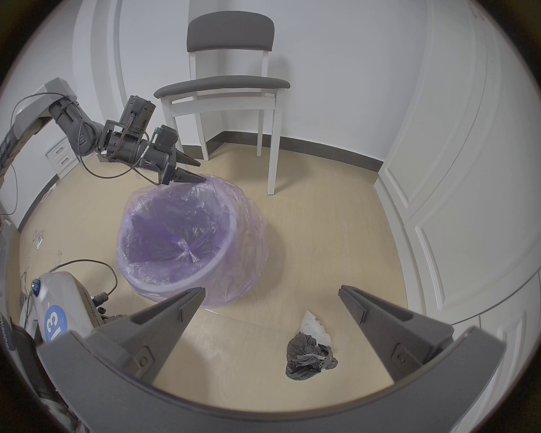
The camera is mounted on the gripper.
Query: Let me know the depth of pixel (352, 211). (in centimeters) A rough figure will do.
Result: About 61 centimeters from the camera.
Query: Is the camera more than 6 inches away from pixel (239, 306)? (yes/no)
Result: yes
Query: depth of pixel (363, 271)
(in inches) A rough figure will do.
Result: Roughly 17 inches.
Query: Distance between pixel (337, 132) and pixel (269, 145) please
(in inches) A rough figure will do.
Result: Looks like 18 inches.
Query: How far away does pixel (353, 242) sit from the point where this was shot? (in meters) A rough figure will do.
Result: Estimated at 0.50 meters.
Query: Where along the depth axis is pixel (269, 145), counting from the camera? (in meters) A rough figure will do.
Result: Maybe 0.96 meters.
